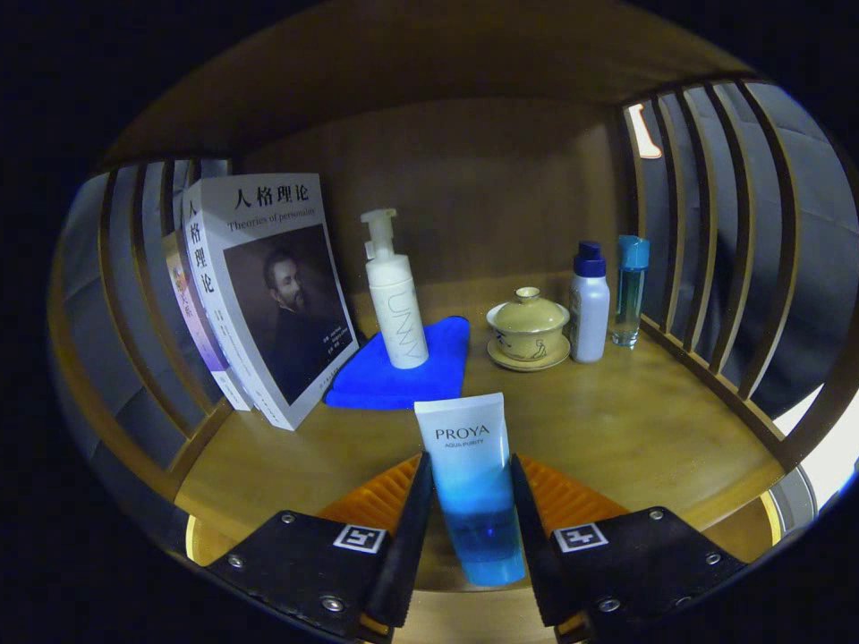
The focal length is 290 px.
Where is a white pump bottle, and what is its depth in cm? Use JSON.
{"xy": [395, 300], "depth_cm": 26.4}
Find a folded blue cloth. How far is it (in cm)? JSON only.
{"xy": [400, 388], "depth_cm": 26.2}
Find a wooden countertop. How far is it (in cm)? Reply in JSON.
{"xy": [632, 428], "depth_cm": 20.2}
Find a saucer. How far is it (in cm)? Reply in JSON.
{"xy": [528, 366], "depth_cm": 28.1}
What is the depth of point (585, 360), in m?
0.290
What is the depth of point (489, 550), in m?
0.109
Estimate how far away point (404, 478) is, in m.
0.112
